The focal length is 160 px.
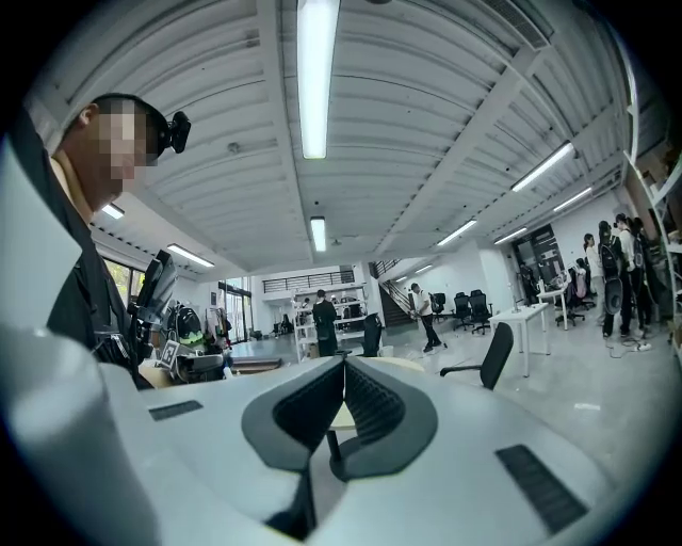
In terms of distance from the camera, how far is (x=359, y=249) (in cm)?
445.0

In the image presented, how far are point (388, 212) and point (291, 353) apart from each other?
450.7 cm

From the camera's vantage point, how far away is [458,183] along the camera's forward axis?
2.094 m

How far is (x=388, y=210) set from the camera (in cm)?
277.7

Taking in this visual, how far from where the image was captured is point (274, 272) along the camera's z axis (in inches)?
173.92

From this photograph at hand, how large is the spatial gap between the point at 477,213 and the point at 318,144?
12.914 feet

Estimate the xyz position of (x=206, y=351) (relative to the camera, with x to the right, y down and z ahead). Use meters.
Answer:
(-4.213, 2.188, 3.783)

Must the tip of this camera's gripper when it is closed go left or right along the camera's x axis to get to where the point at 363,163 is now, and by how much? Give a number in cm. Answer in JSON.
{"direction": "right", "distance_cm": 24.3}

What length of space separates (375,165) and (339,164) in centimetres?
45.7

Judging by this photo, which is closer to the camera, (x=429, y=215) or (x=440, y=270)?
(x=429, y=215)

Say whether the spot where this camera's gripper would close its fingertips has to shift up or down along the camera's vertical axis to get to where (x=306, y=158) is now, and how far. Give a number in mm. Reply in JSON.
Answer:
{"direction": "up", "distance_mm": 1083}

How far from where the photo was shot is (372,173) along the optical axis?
187.2cm

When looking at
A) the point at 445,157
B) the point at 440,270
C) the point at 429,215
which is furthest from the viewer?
the point at 440,270

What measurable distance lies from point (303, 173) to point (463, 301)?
5563 mm

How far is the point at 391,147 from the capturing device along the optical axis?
149.1 centimetres

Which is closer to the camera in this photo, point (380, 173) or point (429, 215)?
point (380, 173)

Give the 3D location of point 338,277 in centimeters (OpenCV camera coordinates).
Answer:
(-20.8, -5.8, 548.4)

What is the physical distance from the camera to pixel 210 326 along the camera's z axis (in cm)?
408.4

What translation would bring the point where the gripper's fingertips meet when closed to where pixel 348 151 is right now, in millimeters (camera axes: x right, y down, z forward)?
(57, -1466, 1407)

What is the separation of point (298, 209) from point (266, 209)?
1.916 ft

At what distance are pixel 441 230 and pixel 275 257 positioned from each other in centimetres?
449.7

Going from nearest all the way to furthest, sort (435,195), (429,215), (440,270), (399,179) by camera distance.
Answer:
(399,179) < (435,195) < (429,215) < (440,270)

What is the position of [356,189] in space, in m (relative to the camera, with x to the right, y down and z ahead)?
(0.173, -1.306, 2.149)

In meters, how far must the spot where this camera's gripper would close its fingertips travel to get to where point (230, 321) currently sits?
6.388

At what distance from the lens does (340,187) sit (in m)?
2.062

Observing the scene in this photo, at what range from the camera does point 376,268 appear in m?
6.683

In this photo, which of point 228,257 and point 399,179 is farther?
point 228,257
